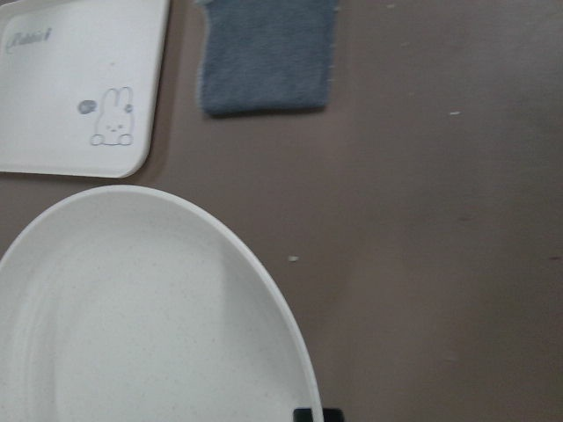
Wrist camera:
[request] How far off is point (72, 141) from whoever took this picture? (in inches) Number only.
[reply] 18
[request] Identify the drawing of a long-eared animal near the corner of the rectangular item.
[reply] A rabbit
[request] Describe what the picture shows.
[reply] A round white plate, a white tray with a bunny drawing and a blue-grey cloth are on a brown surface.
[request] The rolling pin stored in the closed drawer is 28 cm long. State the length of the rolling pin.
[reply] 28 cm
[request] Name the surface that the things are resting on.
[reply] A brown tabletop
[request] Point (339, 267) or point (40, 401), which one's closer?
[reply] point (40, 401)
[request] Compare the depth of point (313, 324) and the plate near (133, 308); which is closer to the camera?
[reply] plate near (133, 308)
